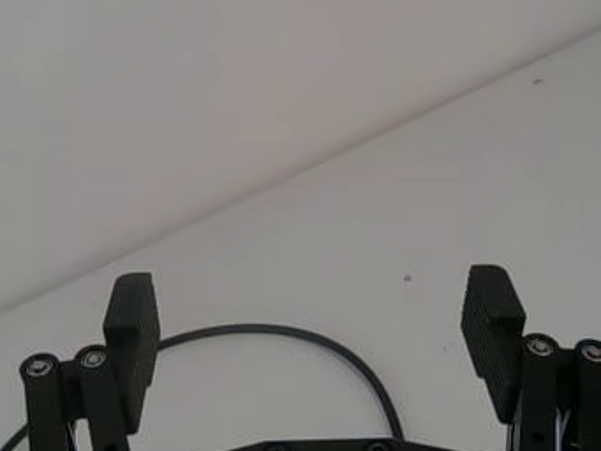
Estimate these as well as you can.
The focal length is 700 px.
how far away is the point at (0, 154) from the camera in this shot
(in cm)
45.2cm or so.
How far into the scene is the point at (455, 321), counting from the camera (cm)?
It's about 37.7cm away.
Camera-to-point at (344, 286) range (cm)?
Close to 42.8cm.
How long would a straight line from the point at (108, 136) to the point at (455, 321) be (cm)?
They're about 26.7cm apart.
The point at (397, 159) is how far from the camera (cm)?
Approximately 55.5cm.
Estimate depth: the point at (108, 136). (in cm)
Somewhere near 48.3cm.
